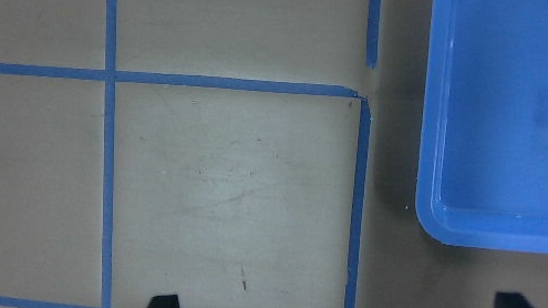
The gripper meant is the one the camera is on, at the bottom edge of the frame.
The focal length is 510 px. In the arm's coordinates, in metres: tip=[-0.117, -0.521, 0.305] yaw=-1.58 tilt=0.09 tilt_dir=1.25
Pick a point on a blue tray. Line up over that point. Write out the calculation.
Blue tray: at (541, 12)
Where the gripper would land: (344, 147)
Offset right in the image ≈ 0.170 m
Offset up in the image ≈ 0.118 m
Image right, in the arm's axes = (cos(yaw), sin(yaw)) = (cos(-1.58), sin(-1.58)) = (-0.009, -1.000)
Image up, in the arm's axes = (-sin(yaw), cos(yaw)) = (1.000, -0.009)
Move = offset right × image right + offset up × image up = 0.170 × (-0.009, -1.000) + 0.118 × (1.000, -0.009) = (0.116, -0.171) m
New position = tip + move = (-0.117, -0.521) + (0.116, -0.171) = (-0.001, -0.692) m
Distance to move = √(0.116² + (-0.171)²) = 0.207 m
Already lined up (within 0.02 m)? 0.207 ≥ 0.02, so no
